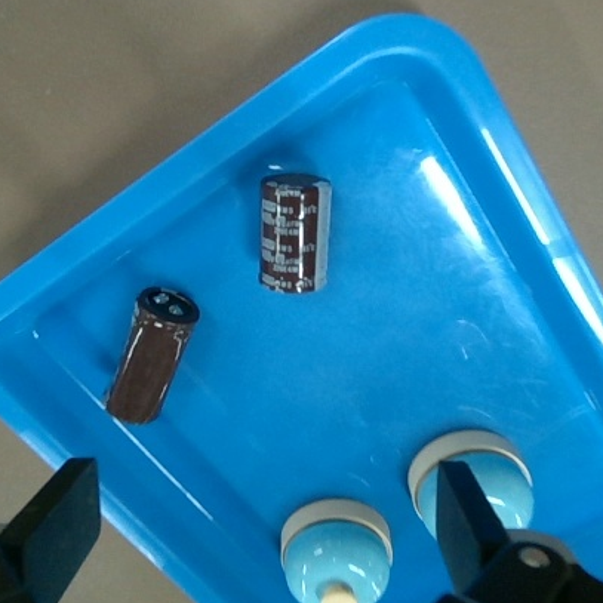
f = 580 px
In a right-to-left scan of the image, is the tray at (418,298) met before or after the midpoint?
Before.

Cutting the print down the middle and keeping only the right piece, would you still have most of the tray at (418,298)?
Yes.

